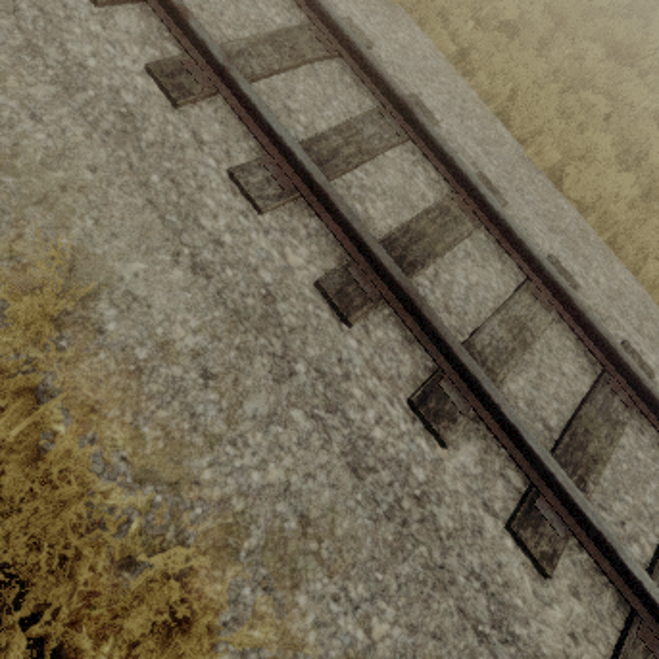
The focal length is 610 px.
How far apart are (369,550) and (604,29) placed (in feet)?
35.2

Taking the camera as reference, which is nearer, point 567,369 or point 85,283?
point 85,283

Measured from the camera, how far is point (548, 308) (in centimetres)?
533

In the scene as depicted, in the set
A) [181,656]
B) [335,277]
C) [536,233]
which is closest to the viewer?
[181,656]

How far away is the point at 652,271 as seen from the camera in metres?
7.11

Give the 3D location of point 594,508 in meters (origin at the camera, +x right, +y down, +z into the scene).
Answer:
(1.86, 1.24, 4.68)

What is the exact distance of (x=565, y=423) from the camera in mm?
4922

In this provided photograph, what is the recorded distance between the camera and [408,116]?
5378 mm

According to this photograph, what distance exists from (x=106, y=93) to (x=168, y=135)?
1.69 feet

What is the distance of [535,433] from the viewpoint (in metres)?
4.69

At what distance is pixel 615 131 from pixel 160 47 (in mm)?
6885

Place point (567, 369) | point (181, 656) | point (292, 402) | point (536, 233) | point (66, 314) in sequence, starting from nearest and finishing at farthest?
point (181, 656) → point (66, 314) → point (292, 402) → point (567, 369) → point (536, 233)

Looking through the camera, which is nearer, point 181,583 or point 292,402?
point 181,583

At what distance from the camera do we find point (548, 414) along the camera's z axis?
4860 mm

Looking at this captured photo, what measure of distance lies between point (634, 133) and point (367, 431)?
23.0 feet

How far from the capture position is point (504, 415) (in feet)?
14.1

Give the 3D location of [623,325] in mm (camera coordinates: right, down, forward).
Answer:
(2705, -72, 5966)

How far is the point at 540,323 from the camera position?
5203 mm

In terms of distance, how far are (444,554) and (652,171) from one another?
724 centimetres

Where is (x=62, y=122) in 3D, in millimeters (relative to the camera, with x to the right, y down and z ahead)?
(-1775, -1380, 3832)

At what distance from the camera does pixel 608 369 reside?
537 cm

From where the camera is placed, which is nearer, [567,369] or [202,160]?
[202,160]

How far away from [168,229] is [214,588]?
2.14 meters
